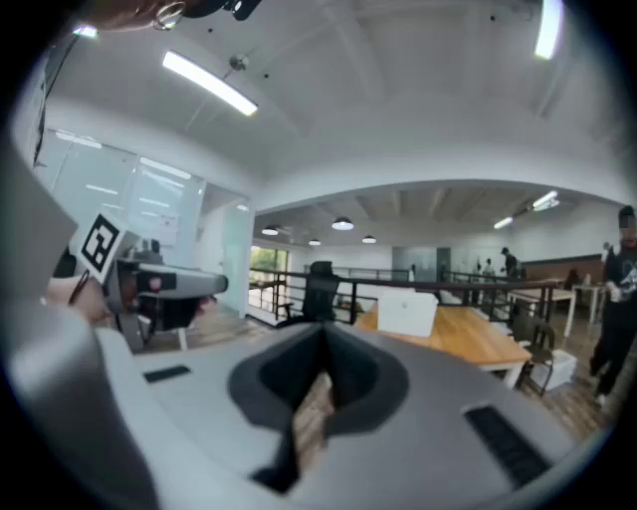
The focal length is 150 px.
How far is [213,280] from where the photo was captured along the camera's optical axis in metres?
0.152

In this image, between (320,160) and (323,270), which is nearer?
(323,270)

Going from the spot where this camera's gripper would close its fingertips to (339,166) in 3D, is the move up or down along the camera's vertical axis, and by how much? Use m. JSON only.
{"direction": "up", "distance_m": 1.311}

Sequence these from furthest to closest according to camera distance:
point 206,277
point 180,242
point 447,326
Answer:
1. point 180,242
2. point 447,326
3. point 206,277

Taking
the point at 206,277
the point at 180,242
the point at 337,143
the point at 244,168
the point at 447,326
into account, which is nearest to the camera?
the point at 206,277

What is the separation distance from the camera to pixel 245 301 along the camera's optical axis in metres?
2.607

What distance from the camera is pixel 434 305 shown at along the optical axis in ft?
2.205

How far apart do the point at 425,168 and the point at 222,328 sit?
3652 millimetres

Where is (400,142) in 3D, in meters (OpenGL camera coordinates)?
(1.079, 1.467, -1.611)

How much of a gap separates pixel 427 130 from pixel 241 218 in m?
3.468

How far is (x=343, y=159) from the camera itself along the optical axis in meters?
2.020

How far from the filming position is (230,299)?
8.909 ft

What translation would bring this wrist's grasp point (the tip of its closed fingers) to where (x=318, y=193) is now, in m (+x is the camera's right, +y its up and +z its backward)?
(-0.015, 0.914, -2.025)

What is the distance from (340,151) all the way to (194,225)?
2.519 metres

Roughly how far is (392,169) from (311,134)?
180.9 centimetres

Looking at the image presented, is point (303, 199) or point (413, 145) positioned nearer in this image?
point (413, 145)

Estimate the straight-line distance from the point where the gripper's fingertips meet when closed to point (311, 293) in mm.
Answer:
1812

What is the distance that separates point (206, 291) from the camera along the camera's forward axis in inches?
5.64

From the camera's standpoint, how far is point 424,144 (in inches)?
57.03

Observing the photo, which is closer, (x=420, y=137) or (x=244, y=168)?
(x=420, y=137)

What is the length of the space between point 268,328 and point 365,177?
2758 mm

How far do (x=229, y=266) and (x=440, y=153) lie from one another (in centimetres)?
396.1

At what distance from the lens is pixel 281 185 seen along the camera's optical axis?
2.631 metres

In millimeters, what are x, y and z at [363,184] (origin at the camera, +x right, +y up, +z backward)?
(557, 863, -1791)

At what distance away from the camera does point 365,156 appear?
184.6 centimetres

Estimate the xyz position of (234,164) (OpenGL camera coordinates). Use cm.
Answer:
(-165.8, 167.8, -241.7)

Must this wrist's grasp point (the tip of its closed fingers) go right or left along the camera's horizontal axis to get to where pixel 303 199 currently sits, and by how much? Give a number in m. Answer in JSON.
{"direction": "left", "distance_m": 0.267}
